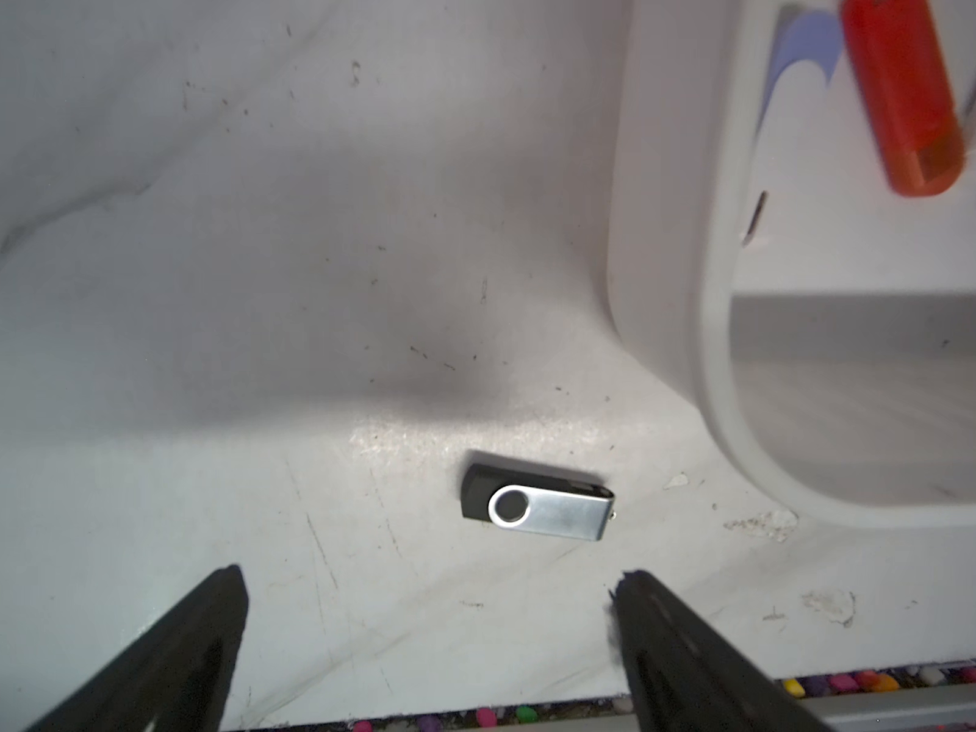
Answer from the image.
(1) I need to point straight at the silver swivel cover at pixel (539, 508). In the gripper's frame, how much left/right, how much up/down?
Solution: Go 3.5cm to the right and 2.1cm down.
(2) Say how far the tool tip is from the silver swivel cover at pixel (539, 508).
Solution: I estimate 6.1cm.
